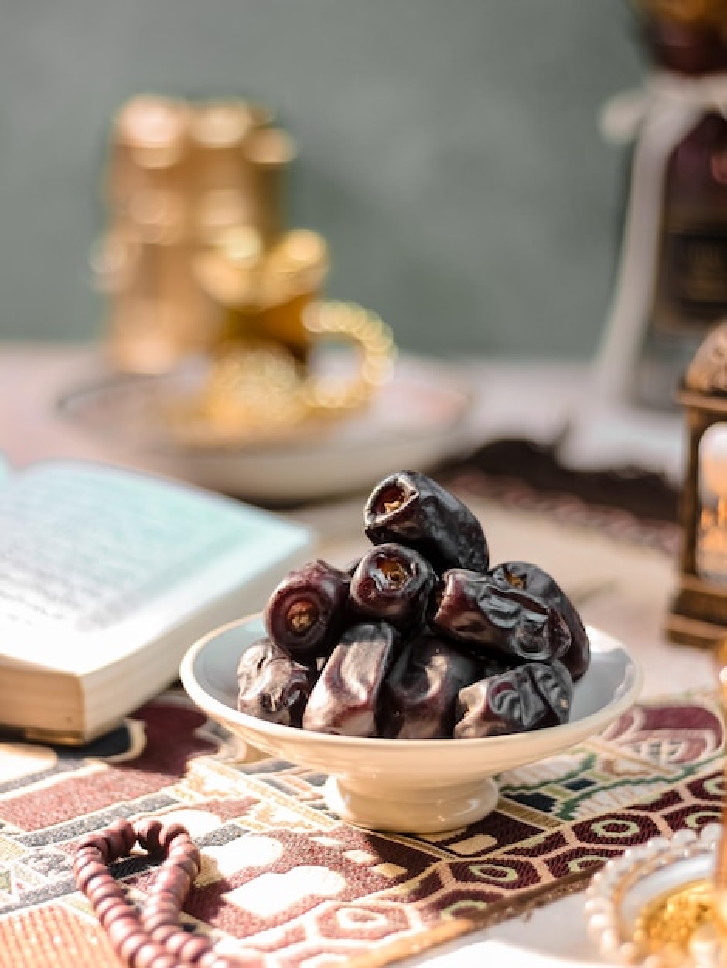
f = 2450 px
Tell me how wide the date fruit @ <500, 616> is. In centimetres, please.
My estimate is 2.1 centimetres.
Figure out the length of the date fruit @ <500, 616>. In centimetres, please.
About 4.0 centimetres, I think.
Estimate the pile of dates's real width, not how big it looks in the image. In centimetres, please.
Around 9.7 centimetres, I'd say.
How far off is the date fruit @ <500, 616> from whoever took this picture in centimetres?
Approximately 69.5 centimetres.
